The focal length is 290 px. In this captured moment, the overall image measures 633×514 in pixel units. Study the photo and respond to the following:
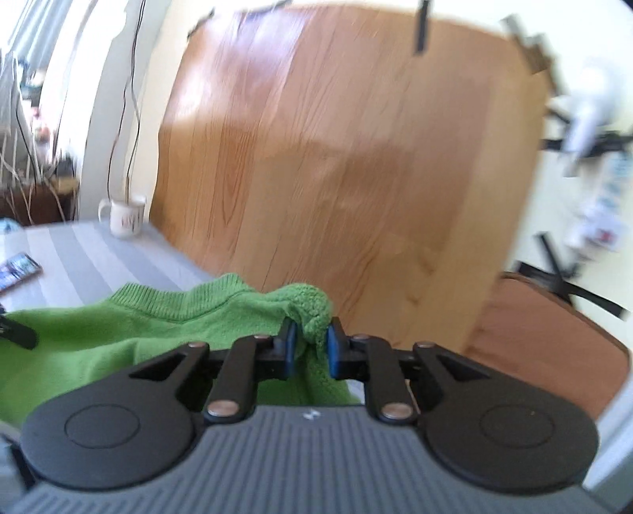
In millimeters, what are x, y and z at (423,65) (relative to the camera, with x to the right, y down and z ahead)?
(157, -281, 339)

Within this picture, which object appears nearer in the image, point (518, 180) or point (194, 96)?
point (518, 180)

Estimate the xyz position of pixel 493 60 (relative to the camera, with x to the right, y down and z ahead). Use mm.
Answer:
(255, -284, 291)

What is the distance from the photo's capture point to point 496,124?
30.5cm

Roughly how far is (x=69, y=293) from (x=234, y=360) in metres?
0.367

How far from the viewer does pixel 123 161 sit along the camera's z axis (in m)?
0.707

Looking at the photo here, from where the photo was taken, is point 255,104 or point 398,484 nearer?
point 398,484

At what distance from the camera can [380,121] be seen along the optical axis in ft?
1.237

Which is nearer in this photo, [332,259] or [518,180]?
[518,180]

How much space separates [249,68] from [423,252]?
46.2 cm

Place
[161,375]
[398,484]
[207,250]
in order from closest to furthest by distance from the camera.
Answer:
[398,484], [161,375], [207,250]

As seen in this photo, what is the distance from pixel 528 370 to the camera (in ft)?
0.945

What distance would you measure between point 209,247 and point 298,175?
235 mm

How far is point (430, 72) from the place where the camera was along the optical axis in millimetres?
336

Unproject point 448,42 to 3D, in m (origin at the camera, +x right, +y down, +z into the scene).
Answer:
(0.198, -0.322, 0.316)

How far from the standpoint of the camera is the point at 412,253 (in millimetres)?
374

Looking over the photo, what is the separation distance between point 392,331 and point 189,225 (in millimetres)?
450

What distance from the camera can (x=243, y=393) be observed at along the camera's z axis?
0.062m

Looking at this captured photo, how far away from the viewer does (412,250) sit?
1.228 feet

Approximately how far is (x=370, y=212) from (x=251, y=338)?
1.082ft

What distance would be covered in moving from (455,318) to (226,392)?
34.5 centimetres

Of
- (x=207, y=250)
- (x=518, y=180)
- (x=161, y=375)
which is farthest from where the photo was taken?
(x=207, y=250)

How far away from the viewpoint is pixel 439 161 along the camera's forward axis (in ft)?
1.138
